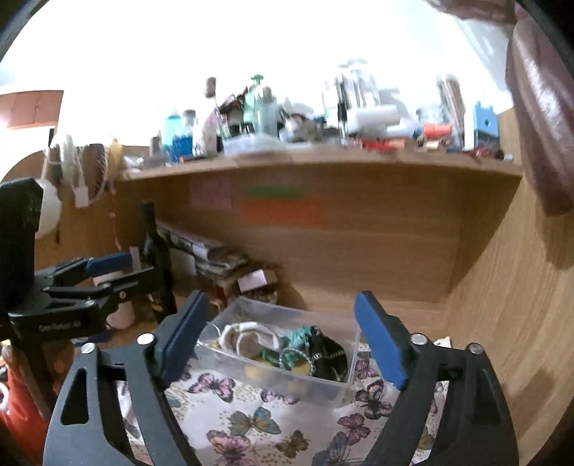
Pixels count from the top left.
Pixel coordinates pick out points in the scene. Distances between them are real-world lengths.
### Report the point-to-point distance between the spot at <182, 386> and the spot at <333, 118>.
568 millimeters

### What's the camera depth reading for the box at <323, 393>?
250 millimeters

### Work out how far the spot at <182, 386> is from the camera's viewpoint.
288 millimeters

### The box at <323, 393> from the spot at <95, 261>, distance?
327 millimeters

